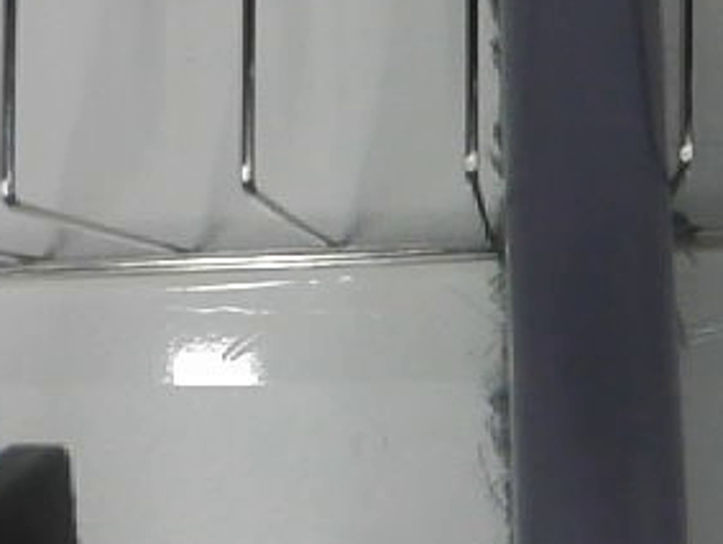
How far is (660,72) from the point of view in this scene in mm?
242

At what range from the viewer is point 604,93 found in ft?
0.780

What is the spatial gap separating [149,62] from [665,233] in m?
0.145

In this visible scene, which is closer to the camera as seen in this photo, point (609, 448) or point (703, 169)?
point (609, 448)

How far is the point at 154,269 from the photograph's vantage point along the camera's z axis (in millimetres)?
319

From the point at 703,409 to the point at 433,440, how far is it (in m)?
0.065

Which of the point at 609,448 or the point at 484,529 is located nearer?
the point at 609,448

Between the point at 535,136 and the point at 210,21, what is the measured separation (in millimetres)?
110

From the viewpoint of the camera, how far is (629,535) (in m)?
0.216

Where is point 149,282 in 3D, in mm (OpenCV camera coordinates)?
(-51, 2, 320)

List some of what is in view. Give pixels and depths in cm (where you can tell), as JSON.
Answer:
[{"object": "wire rack", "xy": [62, 75]}, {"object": "brush handle", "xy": [601, 409], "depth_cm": 22.1}]

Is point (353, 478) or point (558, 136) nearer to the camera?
point (558, 136)

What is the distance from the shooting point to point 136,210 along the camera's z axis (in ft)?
1.050

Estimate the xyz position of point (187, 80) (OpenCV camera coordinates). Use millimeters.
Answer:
(-42, -47, 318)

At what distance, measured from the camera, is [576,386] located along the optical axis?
22.3 centimetres

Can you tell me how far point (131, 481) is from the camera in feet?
1.051

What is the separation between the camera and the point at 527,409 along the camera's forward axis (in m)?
0.230

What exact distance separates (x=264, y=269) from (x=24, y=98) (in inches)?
2.87
